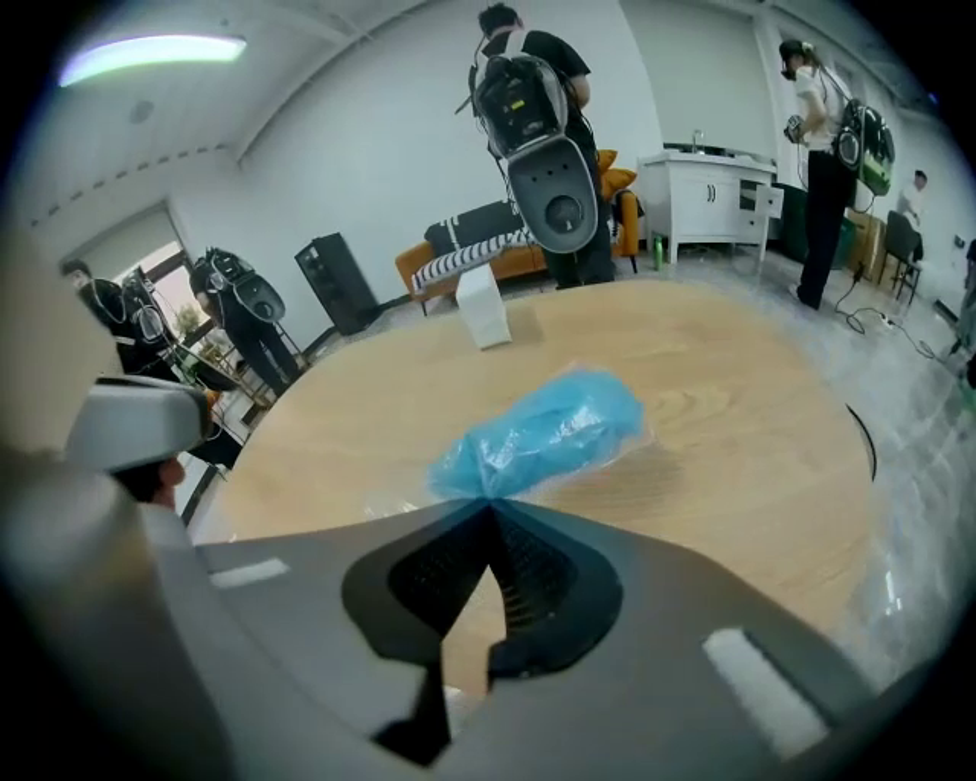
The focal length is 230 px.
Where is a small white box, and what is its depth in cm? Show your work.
Pixel: (479, 299)
Endpoints: (463, 315), (503, 300)
Size in the image = sqrt((503 - 463)^2 + (315 - 300)^2) = 43 px
Physical size: about 5.4 cm
Depth = focal length * physical size / size in the image = 230 * 5.4 / 43 = 28.9 cm
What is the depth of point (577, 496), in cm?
15.0
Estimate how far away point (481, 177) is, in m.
1.50
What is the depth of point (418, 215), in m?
1.77
